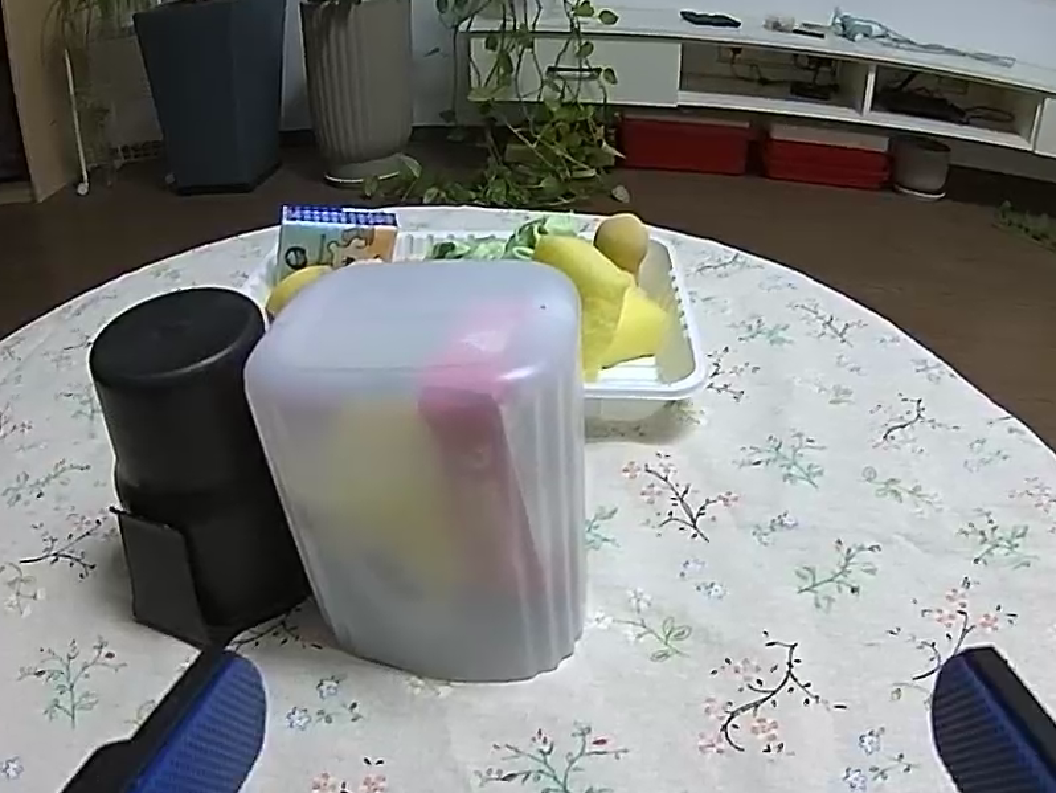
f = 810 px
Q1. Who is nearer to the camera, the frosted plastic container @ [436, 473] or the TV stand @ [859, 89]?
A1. frosted plastic container

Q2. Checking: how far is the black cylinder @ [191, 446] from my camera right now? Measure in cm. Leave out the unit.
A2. 25.5

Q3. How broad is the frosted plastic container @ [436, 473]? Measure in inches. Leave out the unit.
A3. 4.0

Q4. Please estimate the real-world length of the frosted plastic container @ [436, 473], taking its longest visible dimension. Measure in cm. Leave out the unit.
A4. 14.9

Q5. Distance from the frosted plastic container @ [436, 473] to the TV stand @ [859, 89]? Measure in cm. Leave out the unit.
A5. 199.4

